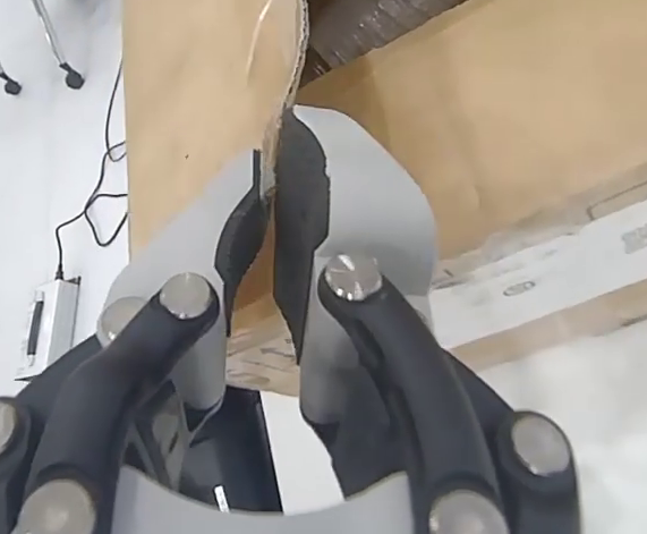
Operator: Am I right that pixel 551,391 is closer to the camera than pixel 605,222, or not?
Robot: no
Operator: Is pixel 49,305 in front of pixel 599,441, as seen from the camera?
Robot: no
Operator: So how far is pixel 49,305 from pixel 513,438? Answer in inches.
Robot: 60.6
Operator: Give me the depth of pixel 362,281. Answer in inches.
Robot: 3.4
